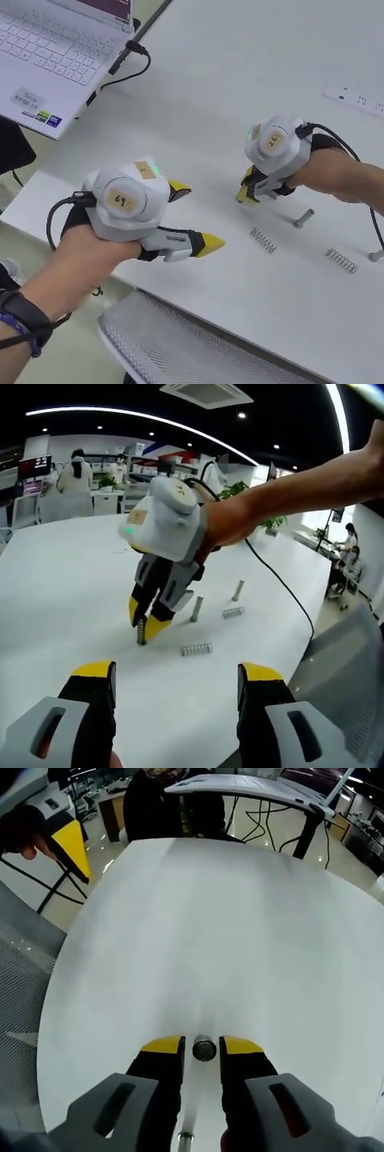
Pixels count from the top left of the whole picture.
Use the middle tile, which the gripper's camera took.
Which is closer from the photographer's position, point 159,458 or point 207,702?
point 207,702

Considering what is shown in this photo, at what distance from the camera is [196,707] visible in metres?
0.19

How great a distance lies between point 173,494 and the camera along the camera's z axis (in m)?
0.13

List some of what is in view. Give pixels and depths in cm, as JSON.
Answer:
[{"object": "white table", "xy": [43, 593], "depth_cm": 29.1}]

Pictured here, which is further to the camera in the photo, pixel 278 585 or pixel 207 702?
pixel 278 585

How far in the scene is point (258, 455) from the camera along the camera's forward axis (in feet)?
14.81

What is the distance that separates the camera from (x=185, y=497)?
0.14 m

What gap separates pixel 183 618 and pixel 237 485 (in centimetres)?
84.1

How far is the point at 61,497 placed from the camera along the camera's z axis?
895 millimetres

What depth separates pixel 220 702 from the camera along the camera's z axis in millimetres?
196

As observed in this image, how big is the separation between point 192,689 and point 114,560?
422mm

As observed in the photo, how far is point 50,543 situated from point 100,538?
21.7cm

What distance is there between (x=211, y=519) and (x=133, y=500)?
307.9 centimetres

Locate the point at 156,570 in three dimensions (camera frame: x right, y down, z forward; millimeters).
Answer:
(-47, -7, 227)

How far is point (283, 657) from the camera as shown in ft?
0.94

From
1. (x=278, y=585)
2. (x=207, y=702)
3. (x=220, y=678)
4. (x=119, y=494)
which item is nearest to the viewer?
(x=207, y=702)

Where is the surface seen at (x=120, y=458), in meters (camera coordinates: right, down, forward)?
(-2.159, -3.777, 4.340)

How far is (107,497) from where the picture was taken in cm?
246.3
